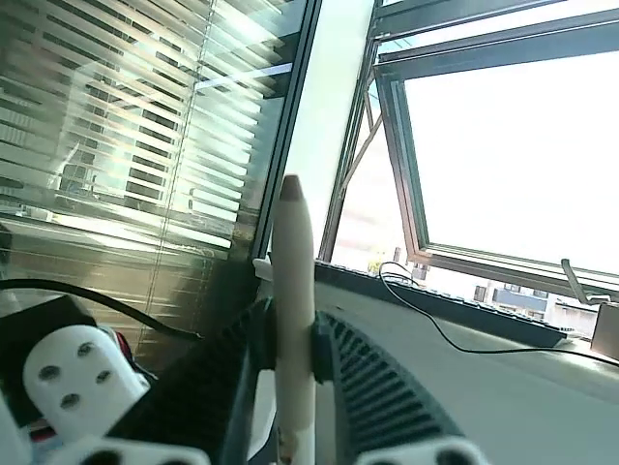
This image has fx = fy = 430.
In this photo, of pixel (378, 396) and pixel (512, 77), the more distant one is pixel (512, 77).
Along the optical axis, pixel (518, 283) is offset behind pixel (158, 367) by 0.168 m.
Pixel (501, 283) lies at roughly 0.939 m from the camera.
Pixel (500, 15) appears at a camera distance of 0.752 m.
Along the camera's viewing axis, pixel (145, 83) is 0.643 m out.
